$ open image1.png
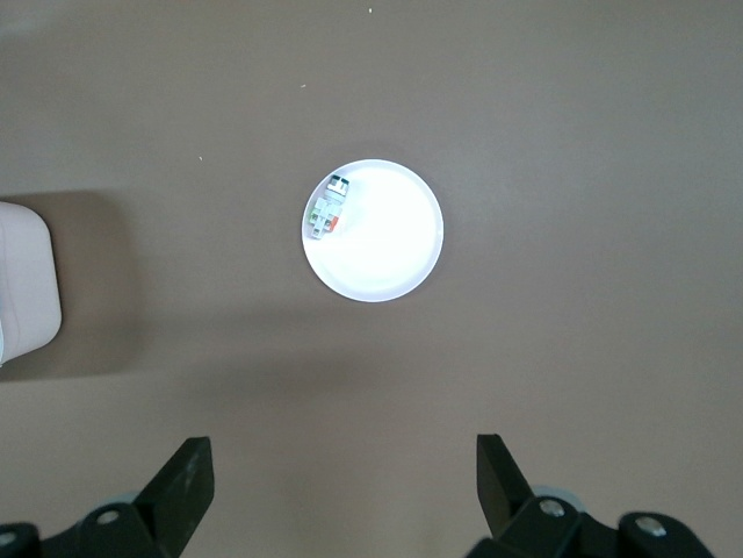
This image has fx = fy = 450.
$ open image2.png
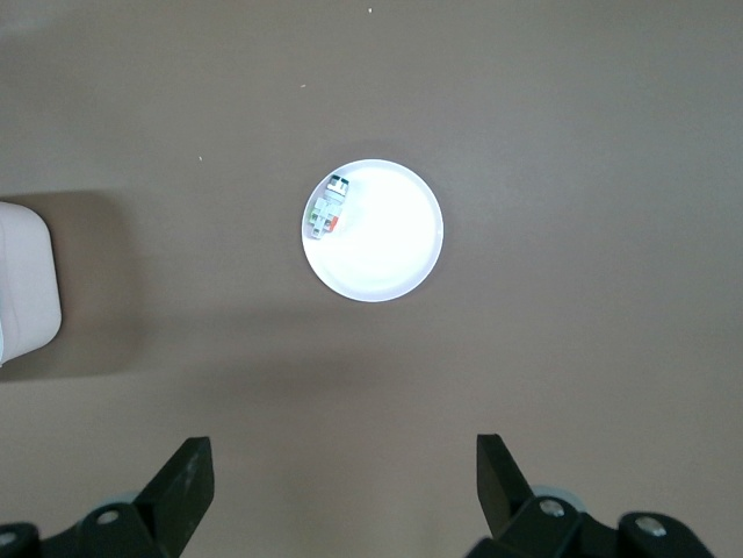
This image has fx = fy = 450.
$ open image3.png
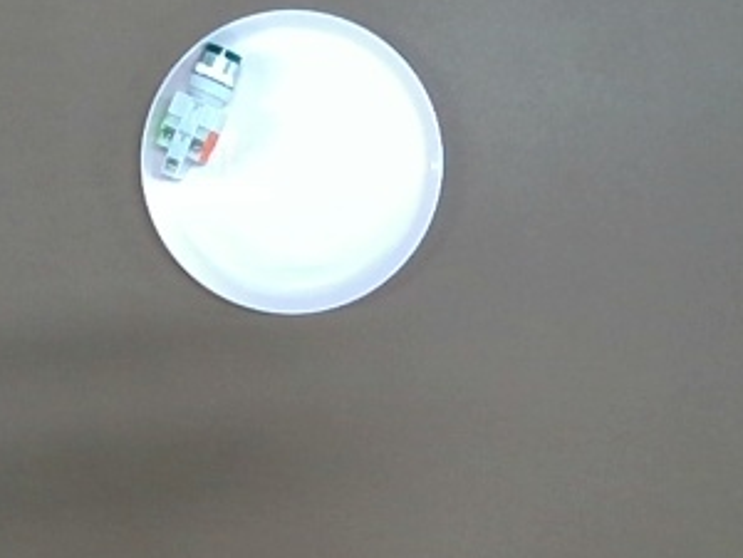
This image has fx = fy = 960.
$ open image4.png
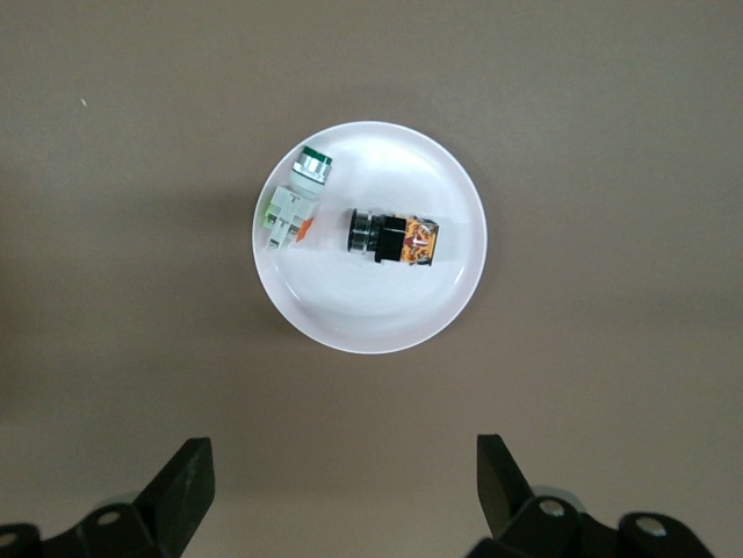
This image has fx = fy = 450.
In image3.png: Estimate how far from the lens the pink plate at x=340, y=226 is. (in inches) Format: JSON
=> {"result_in": 23.6}
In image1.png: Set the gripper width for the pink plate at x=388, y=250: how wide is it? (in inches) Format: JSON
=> {"result_in": 7.2}
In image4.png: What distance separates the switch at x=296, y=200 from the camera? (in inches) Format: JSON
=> {"result_in": 12.9}
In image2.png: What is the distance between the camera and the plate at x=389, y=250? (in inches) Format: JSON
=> {"result_in": 23.6}
